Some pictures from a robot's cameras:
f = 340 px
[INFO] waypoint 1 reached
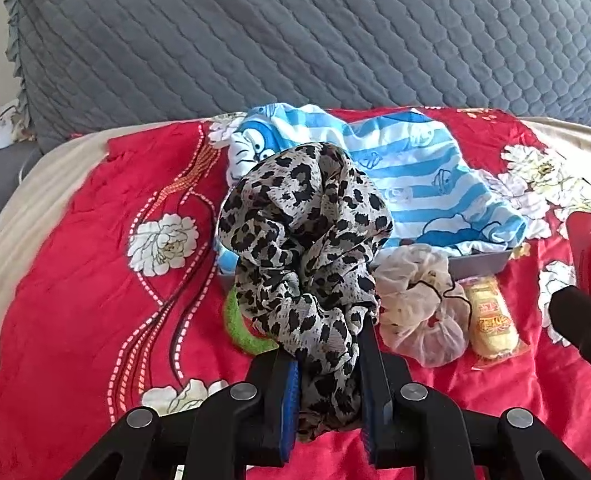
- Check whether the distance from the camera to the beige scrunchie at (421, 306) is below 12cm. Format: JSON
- {"estimate": false}
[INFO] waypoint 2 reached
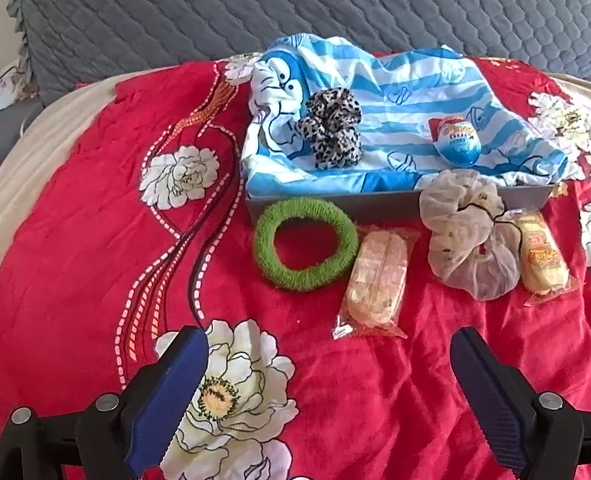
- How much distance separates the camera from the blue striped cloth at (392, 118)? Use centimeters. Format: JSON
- {"estimate_cm": 39.9}
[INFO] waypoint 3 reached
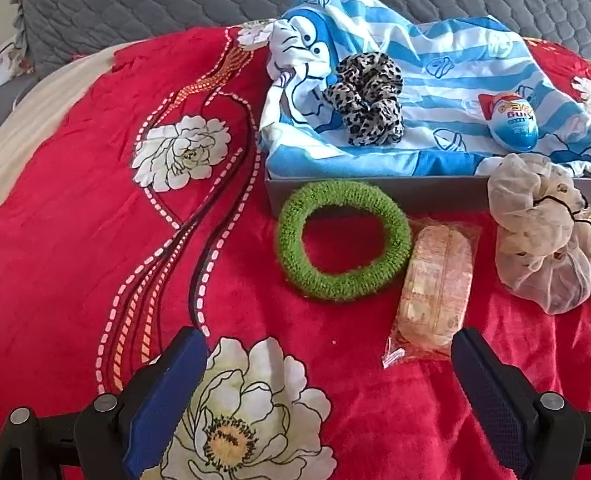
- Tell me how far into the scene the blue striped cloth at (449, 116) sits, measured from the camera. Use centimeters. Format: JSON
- {"estimate_cm": 29.7}
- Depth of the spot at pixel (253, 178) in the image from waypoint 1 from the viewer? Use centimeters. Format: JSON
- {"estimate_cm": 11.8}
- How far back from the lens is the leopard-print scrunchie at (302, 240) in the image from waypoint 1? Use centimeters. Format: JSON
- {"estimate_cm": 11.6}
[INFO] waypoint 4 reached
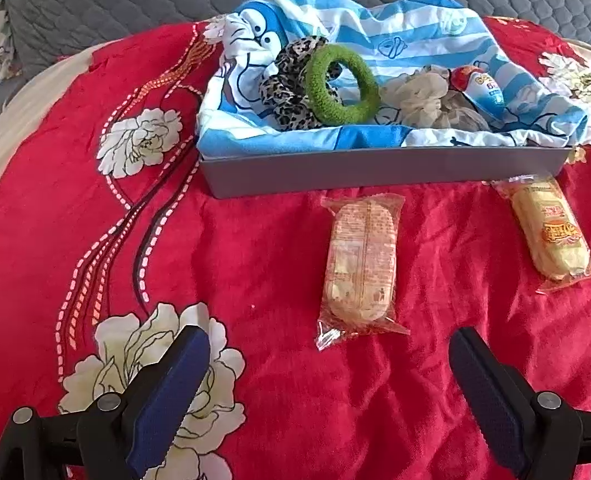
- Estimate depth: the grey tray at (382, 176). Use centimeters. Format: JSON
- {"estimate_cm": 24.3}
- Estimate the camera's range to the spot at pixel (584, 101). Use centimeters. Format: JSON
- {"estimate_cm": 28.9}
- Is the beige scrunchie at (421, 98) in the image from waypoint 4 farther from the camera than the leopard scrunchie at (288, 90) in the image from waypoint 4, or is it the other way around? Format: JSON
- {"estimate": "leopard scrunchie"}
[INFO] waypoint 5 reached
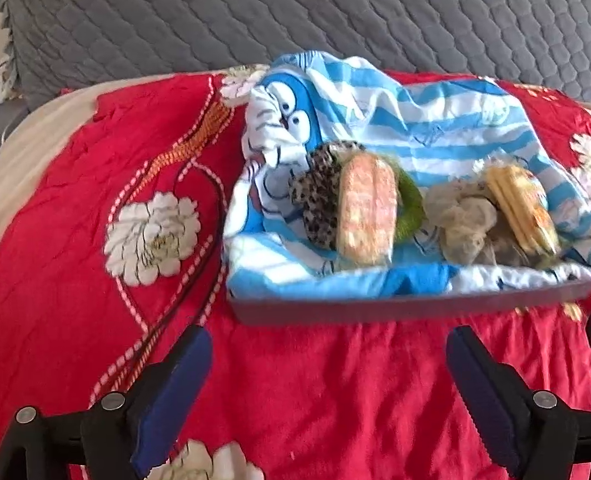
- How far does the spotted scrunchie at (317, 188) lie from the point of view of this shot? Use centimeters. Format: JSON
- {"estimate_cm": 26.9}
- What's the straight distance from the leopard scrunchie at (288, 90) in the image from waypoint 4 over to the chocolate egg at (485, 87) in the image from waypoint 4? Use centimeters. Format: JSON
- {"estimate_cm": 17.7}
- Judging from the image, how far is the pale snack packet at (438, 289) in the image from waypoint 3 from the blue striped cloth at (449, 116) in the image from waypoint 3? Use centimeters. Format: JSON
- {"estimate_cm": 20.4}
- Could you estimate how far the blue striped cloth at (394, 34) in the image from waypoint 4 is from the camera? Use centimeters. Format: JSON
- {"estimate_cm": 32.3}
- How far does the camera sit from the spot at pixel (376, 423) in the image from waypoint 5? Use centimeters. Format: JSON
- {"estimate_cm": 19.0}
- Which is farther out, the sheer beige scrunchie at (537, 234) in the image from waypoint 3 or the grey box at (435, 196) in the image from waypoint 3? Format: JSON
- {"estimate": "grey box"}
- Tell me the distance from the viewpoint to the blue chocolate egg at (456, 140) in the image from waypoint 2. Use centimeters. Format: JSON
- {"estimate_cm": 30.7}
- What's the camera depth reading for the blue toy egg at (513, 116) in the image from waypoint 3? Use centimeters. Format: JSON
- {"estimate_cm": 23.5}
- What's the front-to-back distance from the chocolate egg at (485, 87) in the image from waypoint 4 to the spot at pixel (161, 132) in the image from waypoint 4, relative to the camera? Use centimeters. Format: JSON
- {"estimate_cm": 5.0}
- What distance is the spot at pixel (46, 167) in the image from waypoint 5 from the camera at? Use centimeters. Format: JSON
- {"estimate_cm": 33.5}
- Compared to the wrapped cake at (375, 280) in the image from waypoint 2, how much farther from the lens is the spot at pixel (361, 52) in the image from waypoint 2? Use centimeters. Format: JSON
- {"estimate_cm": 15.0}
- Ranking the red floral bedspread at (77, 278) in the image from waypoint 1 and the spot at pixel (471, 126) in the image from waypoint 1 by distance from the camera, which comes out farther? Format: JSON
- {"estimate": "spot at pixel (471, 126) in the image from waypoint 1"}
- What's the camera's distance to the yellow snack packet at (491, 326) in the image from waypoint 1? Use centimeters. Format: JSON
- {"estimate_cm": 26.0}
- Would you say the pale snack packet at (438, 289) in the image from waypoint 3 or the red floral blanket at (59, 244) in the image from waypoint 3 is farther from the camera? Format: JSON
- {"estimate": "red floral blanket"}
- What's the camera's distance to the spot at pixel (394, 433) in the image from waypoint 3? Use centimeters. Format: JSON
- {"estimate_cm": 15.1}
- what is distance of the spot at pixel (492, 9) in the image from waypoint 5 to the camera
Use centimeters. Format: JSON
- {"estimate_cm": 44.4}
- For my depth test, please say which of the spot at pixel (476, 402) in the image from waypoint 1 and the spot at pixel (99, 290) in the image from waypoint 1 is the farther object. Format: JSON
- {"estimate": "spot at pixel (99, 290) in the image from waypoint 1"}
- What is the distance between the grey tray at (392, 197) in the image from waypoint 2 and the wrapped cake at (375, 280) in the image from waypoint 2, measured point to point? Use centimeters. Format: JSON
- {"estimate_cm": 7.9}
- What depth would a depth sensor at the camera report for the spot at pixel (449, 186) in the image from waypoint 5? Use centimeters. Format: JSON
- {"estimate_cm": 26.4}
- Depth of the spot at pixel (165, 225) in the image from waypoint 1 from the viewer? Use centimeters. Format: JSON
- {"estimate_cm": 39.6}
